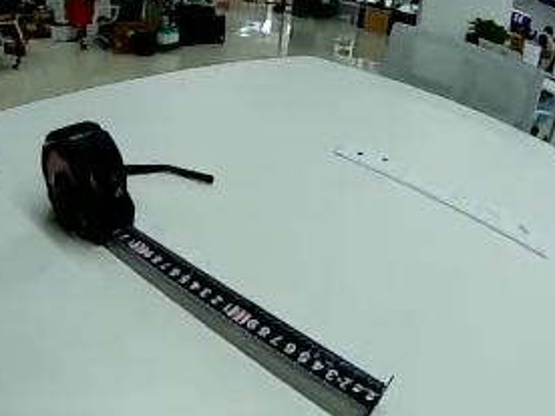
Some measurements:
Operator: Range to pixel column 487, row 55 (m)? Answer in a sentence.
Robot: The distance from the camera to pixel column 487, row 55 is 1.036 m.
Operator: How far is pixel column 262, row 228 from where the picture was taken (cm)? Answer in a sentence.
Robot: Relative to the camera, pixel column 262, row 228 sits at a depth of 37.9 cm.
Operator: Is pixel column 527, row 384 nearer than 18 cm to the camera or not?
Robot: No.
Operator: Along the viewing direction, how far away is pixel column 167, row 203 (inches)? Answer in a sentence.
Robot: Pixel column 167, row 203 lies at roughly 15.5 in from the camera.
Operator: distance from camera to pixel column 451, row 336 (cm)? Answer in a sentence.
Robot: Seen from the camera, pixel column 451, row 336 lies at a depth of 29.3 cm.
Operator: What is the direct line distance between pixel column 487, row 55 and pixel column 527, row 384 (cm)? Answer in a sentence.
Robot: The segment joining pixel column 487, row 55 and pixel column 527, row 384 has a length of 103.7 cm.
